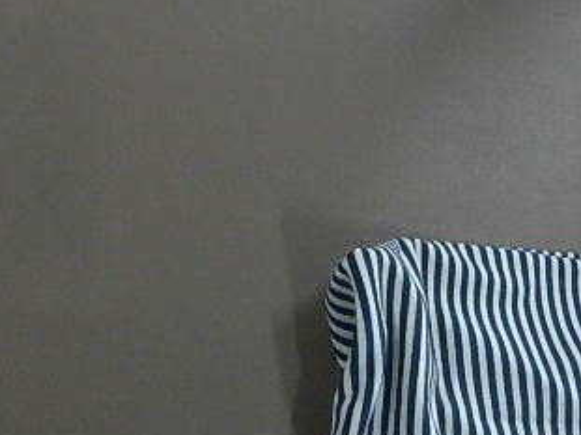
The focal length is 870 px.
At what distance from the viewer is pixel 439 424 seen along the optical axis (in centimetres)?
35.3

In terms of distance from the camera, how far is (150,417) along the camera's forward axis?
1.122 feet

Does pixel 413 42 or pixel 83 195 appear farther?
pixel 413 42

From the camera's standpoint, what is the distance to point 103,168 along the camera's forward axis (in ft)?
1.20

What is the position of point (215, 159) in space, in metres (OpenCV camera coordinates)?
(-0.032, -0.025, 0.376)

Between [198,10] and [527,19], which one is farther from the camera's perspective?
[527,19]

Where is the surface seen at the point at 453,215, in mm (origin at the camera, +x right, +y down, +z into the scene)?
(73, -1, 392)

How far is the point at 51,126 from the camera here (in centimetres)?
36.6

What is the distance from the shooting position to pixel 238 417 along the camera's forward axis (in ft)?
1.15

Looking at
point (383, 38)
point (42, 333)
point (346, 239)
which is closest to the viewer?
point (42, 333)

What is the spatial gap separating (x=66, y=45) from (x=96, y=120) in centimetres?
3.7

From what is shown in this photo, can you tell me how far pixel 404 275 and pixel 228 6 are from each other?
0.15 meters

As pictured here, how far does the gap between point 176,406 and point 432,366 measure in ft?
0.34

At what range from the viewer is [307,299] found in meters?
0.37

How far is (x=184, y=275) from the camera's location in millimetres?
360

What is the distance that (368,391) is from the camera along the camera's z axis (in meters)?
0.35

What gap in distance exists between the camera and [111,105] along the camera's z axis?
37.4 centimetres

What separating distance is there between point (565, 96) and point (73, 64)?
23.3cm

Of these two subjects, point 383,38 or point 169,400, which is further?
point 383,38

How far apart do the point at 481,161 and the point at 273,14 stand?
11.9cm

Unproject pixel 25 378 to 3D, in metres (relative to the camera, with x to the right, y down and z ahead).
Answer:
(-0.100, 0.060, 0.337)

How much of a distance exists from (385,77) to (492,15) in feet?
0.23

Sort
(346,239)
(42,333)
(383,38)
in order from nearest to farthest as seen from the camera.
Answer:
(42,333)
(346,239)
(383,38)
